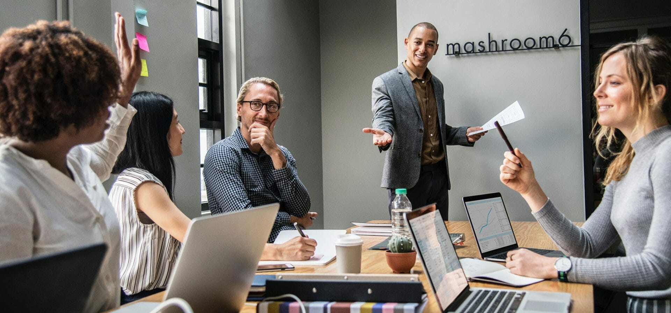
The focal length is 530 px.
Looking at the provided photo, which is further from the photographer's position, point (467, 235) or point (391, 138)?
point (391, 138)

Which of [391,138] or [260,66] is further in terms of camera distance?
[260,66]

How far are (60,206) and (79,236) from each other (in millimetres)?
70

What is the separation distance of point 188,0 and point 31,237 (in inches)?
98.4

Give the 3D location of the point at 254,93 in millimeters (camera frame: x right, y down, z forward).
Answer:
(-369, -289, 2410)

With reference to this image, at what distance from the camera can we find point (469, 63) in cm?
361

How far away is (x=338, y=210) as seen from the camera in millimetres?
5184

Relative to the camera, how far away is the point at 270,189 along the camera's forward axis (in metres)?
2.39

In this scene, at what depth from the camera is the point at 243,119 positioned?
2432mm

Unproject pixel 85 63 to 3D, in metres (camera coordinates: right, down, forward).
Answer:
(-0.46, -0.17, 0.96)

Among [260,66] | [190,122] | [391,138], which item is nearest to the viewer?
[391,138]

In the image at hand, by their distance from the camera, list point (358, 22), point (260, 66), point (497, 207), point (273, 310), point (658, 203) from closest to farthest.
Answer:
point (273, 310) → point (658, 203) → point (497, 207) → point (260, 66) → point (358, 22)

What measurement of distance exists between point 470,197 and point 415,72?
1676mm

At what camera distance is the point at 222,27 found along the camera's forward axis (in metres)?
3.74

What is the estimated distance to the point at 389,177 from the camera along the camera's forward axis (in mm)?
3119

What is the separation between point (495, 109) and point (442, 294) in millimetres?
2752

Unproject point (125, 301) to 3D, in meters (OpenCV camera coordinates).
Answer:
(-0.67, 0.46, 1.68)

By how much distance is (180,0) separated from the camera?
123 inches

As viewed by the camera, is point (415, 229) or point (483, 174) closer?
point (415, 229)

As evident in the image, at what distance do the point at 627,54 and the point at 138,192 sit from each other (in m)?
1.51

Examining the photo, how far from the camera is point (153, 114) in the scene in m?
1.87

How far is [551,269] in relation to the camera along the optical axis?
4.27ft

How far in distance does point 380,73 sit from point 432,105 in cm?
175
